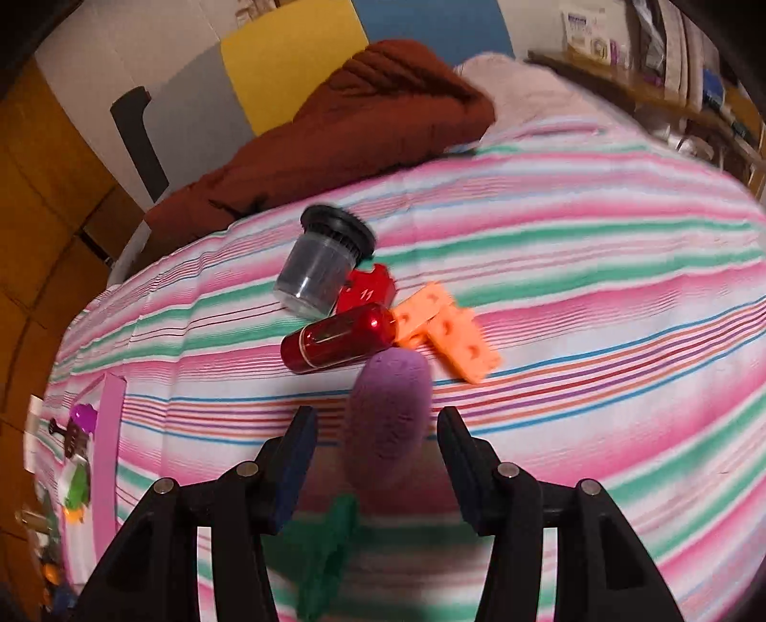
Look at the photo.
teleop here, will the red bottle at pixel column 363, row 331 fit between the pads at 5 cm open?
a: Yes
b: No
a

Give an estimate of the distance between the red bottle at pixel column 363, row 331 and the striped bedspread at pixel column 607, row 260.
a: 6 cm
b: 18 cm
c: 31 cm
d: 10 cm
b

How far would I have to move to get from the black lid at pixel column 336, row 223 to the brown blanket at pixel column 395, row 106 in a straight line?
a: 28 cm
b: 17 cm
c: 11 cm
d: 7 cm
b

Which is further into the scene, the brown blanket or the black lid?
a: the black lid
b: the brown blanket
b

